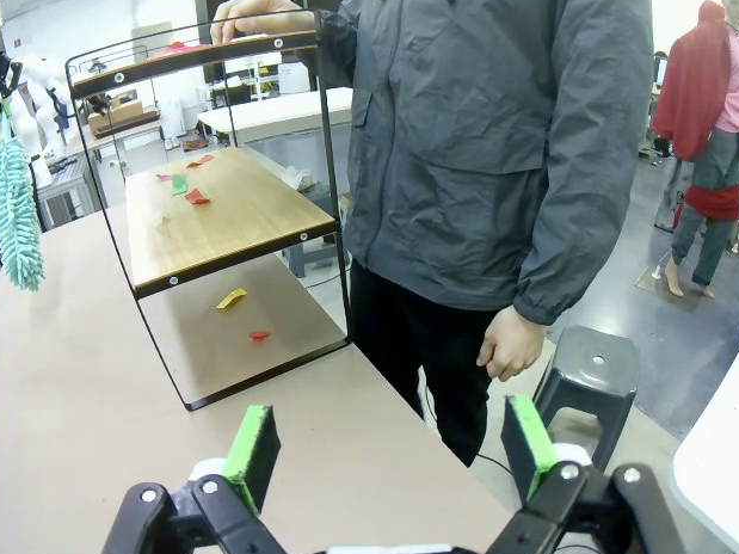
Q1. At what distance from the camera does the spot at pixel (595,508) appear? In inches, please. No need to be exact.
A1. Around 3 inches.

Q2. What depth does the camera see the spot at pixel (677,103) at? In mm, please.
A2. Around 1500 millimetres.

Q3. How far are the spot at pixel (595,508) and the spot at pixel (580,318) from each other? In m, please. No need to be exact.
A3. Around 1.92 metres.

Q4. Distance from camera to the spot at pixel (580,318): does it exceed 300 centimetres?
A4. No.

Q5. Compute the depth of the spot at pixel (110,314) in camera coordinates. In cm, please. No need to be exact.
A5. Around 58 centimetres.

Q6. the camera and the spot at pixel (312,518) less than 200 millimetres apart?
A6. No.

